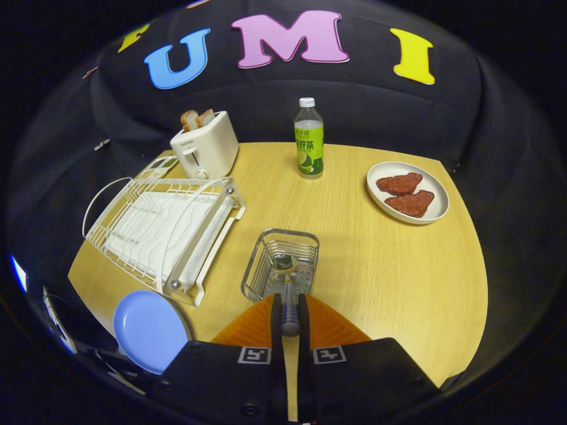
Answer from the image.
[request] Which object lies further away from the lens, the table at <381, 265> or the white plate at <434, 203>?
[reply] the white plate
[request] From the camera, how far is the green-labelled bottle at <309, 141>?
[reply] roughly 35.2 centimetres
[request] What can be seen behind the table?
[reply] A dark backdrop decorated with large colourful letters stands behind the table.
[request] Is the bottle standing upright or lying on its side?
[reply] The bottle is standing upright.
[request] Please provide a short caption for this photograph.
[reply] Gripper facing a table of kitchen items
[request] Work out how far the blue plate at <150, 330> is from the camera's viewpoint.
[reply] roughly 20.6 centimetres
